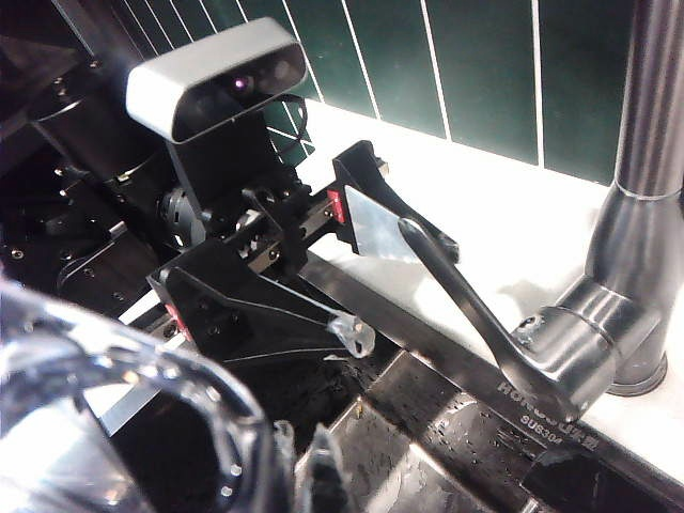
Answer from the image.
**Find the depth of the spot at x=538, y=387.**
The spot at x=538, y=387 sits about 209 mm away.

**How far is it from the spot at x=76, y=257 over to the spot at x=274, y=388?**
Just about 238 mm.

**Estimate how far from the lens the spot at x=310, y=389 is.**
I'd say 492 mm.

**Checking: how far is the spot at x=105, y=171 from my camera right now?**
259 mm, roughly.

